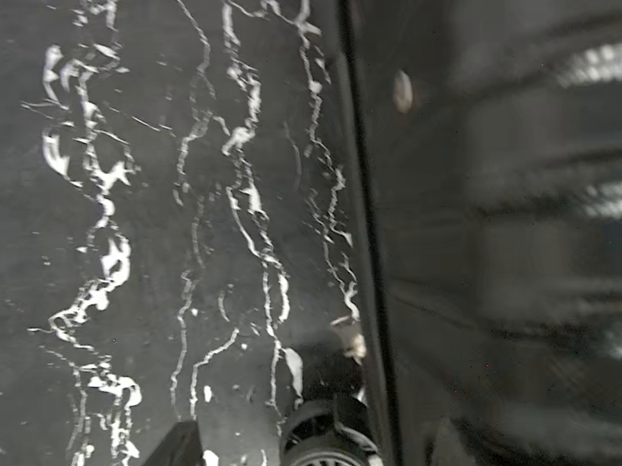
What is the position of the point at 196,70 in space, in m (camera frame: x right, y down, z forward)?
(-0.074, -0.099, 0.283)

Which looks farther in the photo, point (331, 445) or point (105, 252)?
point (105, 252)

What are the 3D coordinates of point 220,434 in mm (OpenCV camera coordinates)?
(-54, 112, 278)

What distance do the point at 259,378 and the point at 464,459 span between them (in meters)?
0.209

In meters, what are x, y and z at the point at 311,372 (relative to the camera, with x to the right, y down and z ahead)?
(0.000, 0.079, 0.279)

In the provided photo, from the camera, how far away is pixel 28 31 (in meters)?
0.282

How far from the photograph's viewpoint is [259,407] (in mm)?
278

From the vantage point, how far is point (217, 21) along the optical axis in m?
0.283

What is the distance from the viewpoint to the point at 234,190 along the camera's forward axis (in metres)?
0.281

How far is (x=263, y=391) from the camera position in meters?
0.278

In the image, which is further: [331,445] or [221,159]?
[221,159]

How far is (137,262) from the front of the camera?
280 millimetres

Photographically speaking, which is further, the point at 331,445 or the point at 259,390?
the point at 259,390

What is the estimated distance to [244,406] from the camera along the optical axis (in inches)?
10.95

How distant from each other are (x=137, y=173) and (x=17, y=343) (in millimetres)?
118

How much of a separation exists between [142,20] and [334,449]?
0.266 meters

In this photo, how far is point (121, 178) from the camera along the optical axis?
281 millimetres

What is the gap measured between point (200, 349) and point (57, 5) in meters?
0.227

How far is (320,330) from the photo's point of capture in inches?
11.01

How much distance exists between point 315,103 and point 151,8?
12.2 centimetres

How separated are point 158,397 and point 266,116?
0.174 m
